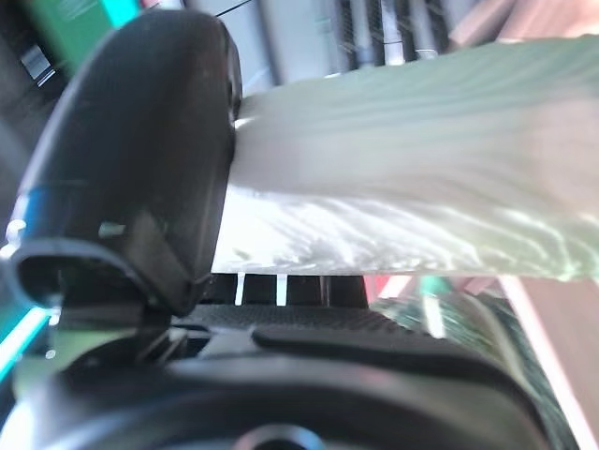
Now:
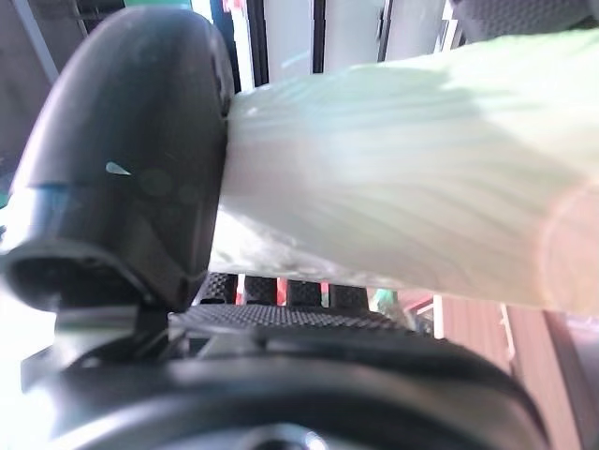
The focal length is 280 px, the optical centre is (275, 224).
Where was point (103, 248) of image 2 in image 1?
on the gripper
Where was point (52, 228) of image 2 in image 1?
moved
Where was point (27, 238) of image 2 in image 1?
moved
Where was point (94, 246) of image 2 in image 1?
on the gripper
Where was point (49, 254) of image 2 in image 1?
on the gripper
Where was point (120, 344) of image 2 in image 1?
on the gripper
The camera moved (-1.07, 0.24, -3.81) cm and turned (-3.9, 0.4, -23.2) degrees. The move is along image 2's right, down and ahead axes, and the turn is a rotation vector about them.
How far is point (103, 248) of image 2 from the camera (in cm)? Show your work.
In image 1: it moves with the camera, so can't triangulate
Depth ≈ 4.4 cm
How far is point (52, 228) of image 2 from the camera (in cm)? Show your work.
In image 1: it moved, so can't triangulate
Depth ≈ 4.2 cm
